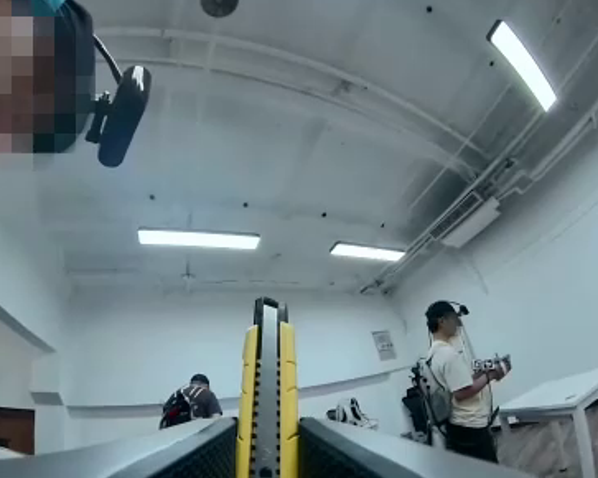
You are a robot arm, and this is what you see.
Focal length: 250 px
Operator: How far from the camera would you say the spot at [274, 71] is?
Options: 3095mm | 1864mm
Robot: 1864mm
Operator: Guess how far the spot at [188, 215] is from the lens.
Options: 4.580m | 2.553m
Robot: 2.553m
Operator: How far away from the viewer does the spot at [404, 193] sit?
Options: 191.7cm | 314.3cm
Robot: 314.3cm
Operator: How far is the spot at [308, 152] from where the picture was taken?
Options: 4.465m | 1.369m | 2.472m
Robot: 2.472m
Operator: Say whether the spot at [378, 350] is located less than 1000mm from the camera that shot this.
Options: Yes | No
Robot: No
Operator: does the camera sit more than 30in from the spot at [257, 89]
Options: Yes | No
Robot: Yes
